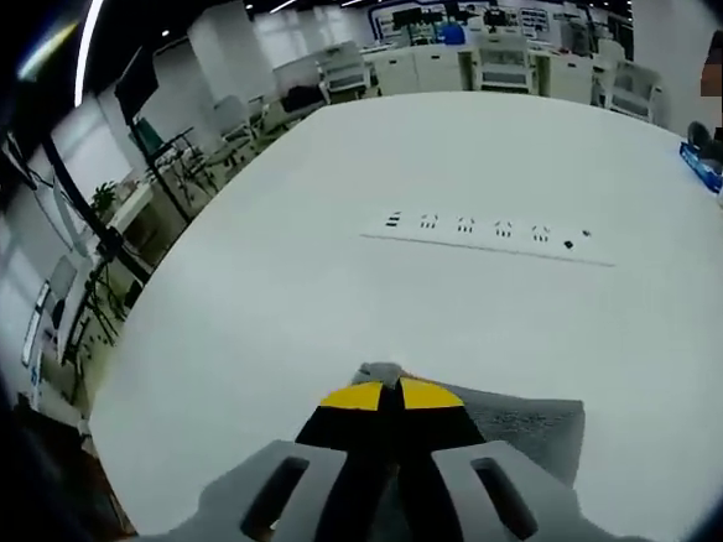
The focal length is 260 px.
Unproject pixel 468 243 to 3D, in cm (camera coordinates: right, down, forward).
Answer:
(11.2, -2.9, 25.7)

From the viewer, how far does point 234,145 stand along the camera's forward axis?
245.0 centimetres

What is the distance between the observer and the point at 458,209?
0.293 metres

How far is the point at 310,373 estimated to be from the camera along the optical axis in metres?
0.222

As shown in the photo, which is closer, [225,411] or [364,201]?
[225,411]

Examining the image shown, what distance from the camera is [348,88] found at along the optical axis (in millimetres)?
2114

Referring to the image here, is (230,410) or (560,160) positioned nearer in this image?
(230,410)

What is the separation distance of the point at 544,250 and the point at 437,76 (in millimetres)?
2347

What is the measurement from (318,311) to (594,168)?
46.2 centimetres

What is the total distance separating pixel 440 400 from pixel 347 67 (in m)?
2.768

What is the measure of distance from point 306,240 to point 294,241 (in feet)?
0.065

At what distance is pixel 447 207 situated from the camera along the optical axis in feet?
0.987

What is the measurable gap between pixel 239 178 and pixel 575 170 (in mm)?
716

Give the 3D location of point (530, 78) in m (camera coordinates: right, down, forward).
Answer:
(1.321, -1.561, 1.334)

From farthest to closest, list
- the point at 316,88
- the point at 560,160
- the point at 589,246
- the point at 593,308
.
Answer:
the point at 316,88
the point at 560,160
the point at 589,246
the point at 593,308

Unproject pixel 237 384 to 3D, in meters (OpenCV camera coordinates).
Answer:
(-0.132, 0.118, 0.234)

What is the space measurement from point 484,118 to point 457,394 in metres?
0.537

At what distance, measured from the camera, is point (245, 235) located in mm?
397

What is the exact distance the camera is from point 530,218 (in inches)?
9.92

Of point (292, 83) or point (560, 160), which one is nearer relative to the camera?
point (560, 160)

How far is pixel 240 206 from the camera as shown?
1.564 ft

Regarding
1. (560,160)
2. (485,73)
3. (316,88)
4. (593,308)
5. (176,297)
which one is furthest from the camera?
(316,88)

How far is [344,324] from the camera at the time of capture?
24.3cm
